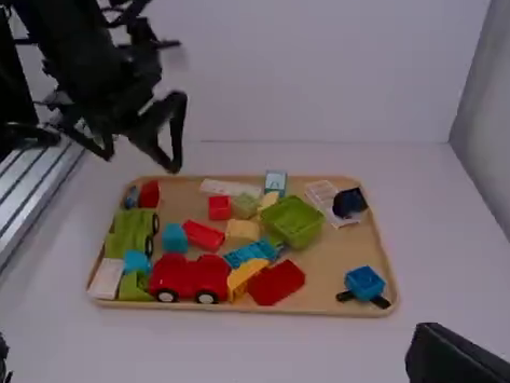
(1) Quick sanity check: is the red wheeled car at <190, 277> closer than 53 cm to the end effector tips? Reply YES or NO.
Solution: YES
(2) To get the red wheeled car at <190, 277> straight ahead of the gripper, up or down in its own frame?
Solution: down
